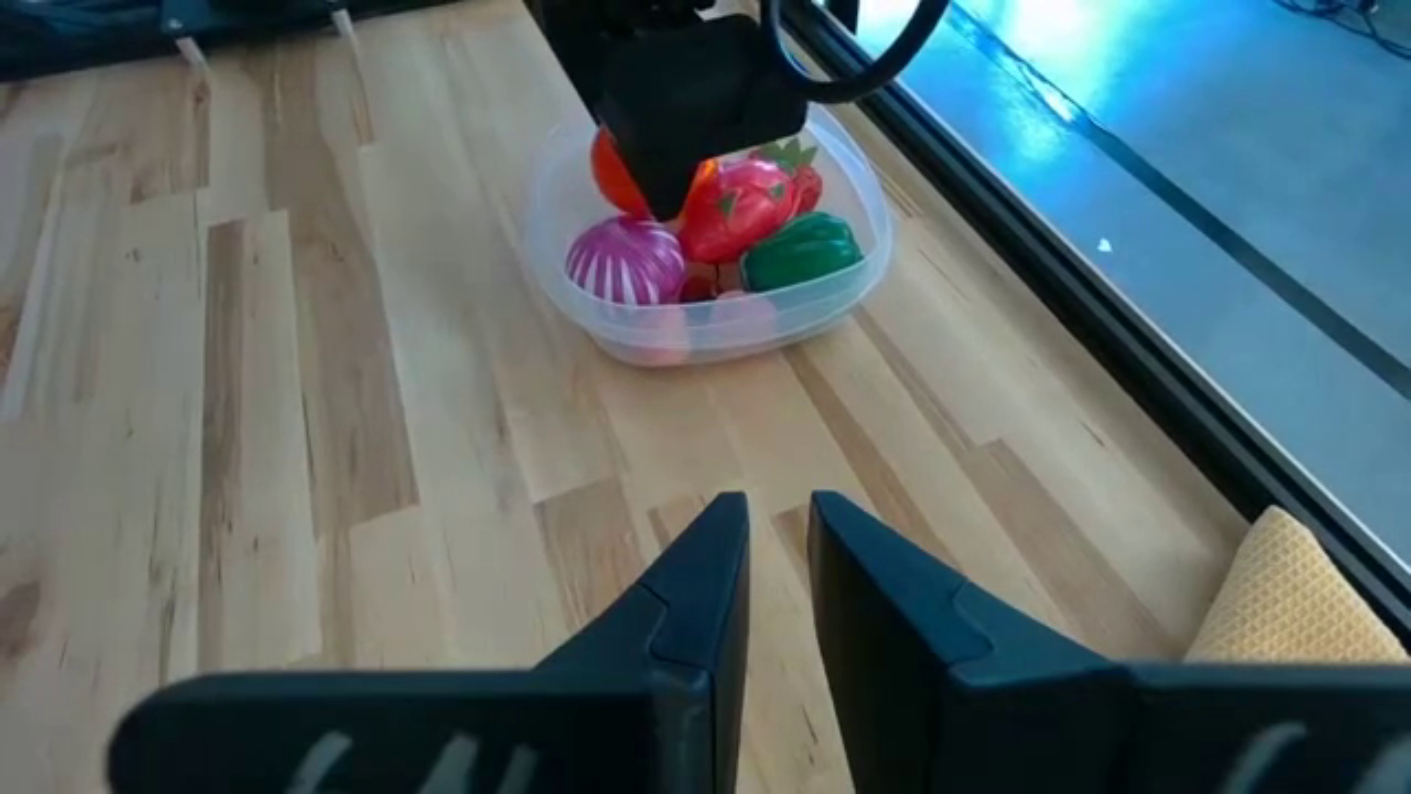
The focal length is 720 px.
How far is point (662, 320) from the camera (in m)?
0.317
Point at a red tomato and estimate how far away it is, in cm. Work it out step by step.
Pixel: (737, 210)
Endpoints: (682, 243), (786, 172)
Size in pixels = √((786 − 682)² + (243 − 172)²) = 126 px
Physical size ≈ 6.3 cm
Distance = focal length × physical size ÷ size in pixels = 720 × 6.3 ÷ 126 = 36.0 cm
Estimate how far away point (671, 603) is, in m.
0.071
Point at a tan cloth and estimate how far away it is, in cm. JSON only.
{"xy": [1290, 616], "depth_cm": 24.8}
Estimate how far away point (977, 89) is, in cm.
215.7
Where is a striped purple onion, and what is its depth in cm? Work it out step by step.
Pixel: (625, 254)
Endpoints: (567, 260), (682, 260)
Size in pixels = 682 − 567 = 115 px
Physical size ≈ 5.5 cm
Distance = focal length × physical size ÷ size in pixels = 720 × 5.5 ÷ 115 = 34.4 cm
